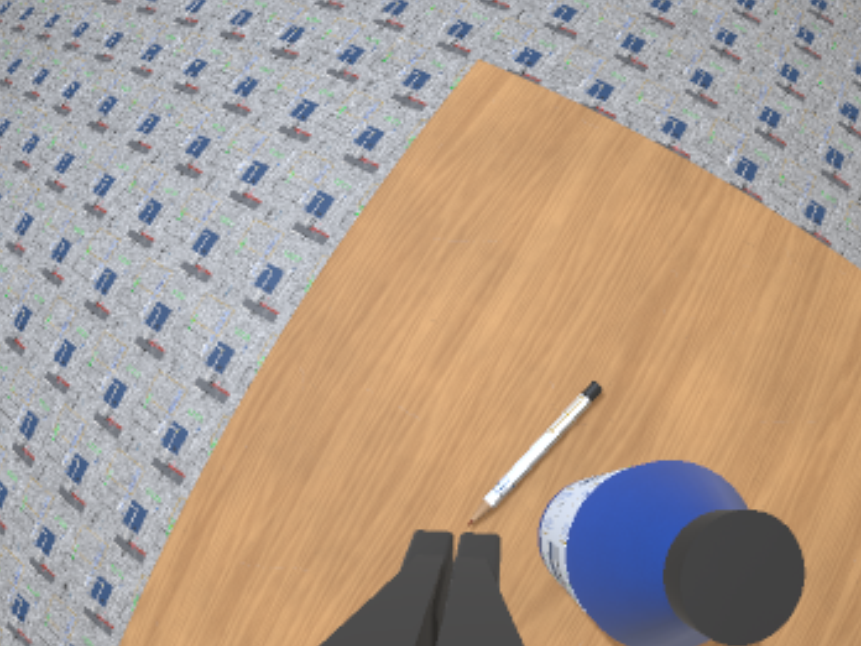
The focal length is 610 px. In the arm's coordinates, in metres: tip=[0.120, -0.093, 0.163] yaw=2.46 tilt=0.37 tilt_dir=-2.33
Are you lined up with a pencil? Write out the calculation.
Pencil: at (538, 451)
Spot straight below the gripper: (474, 529)
Error right in the image ≈ 0.031 m
Error up in the image ≈ 0.039 m
Image right, in the arm's axes = (cos(yaw), sin(yaw)) = (cos(2.46), sin(2.46)) = (-0.777, 0.630)
Image up, in the arm's axes = (-sin(yaw), cos(yaw)) = (-0.630, -0.777)
Move = error right · image right + error up · image up = 0.031 · (-0.777, 0.630) + 0.039 · (-0.630, -0.777) = (-0.049, -0.011) m
New position = tip + move = (0.120, -0.093) + (-0.049, -0.011) = (0.071, -0.104) m
Length of the move = √((-0.049)² + (-0.011)²) = 0.050 m
Lined up (within 0.02 m)? 0.050 ≥ 0.02, so no
